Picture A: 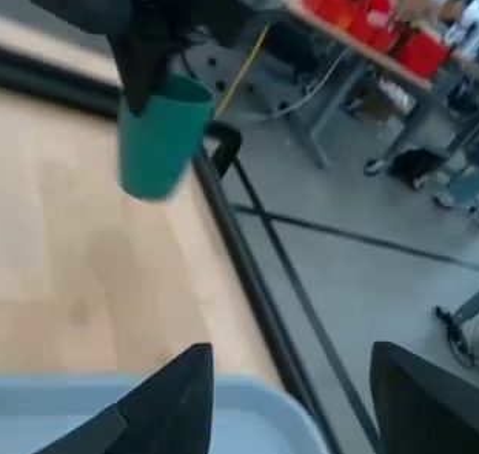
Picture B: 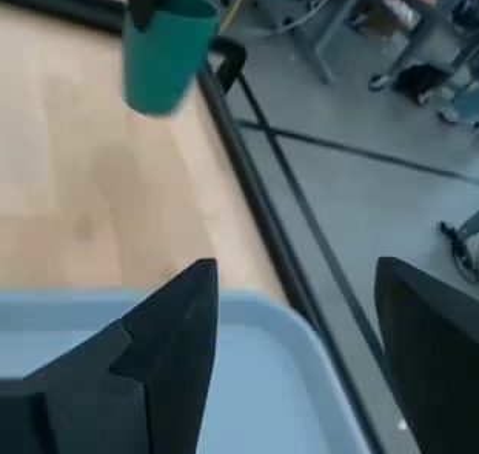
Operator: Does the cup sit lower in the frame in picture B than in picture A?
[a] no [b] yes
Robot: a
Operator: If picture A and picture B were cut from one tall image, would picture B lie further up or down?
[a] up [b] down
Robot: b
